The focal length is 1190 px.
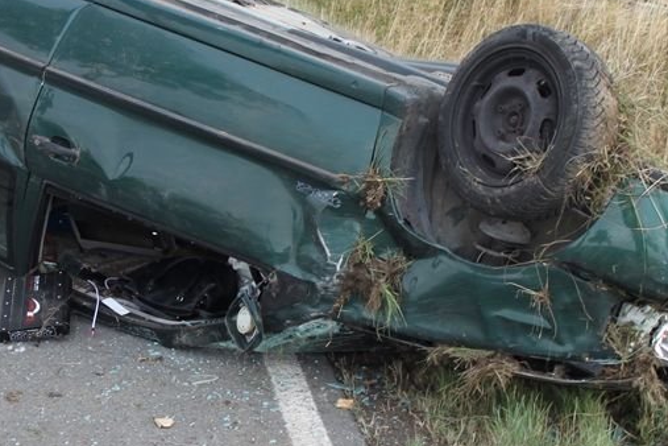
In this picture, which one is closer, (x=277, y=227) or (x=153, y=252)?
(x=277, y=227)

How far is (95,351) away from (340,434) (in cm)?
112

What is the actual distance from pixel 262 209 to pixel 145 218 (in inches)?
18.0

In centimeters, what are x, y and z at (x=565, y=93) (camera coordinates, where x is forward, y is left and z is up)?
(376, -72, 40)

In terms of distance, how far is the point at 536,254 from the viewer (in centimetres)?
385

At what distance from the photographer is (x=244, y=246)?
13.5 feet

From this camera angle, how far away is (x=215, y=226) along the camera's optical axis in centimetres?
414

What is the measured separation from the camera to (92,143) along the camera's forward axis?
4.28 m

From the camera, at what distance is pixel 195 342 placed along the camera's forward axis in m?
4.57

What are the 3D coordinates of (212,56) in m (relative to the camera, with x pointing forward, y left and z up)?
(4.20, 0.43, 0.59)

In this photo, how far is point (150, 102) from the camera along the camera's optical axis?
13.8 ft

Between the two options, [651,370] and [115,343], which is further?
[115,343]

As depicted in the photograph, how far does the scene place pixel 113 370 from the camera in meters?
4.40

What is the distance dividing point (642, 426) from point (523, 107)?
113 cm

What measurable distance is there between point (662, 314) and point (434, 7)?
7.16 metres

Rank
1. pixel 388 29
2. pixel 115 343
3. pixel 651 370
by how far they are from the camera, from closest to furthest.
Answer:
pixel 651 370 → pixel 115 343 → pixel 388 29

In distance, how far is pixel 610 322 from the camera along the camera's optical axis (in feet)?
12.4

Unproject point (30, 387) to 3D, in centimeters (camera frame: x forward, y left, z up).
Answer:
(422, 109, -59)

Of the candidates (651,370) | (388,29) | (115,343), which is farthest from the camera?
(388,29)

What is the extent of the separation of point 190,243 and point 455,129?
114 centimetres

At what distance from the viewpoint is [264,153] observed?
407 cm

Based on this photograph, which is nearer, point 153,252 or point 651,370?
point 651,370

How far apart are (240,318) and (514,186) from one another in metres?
1.14
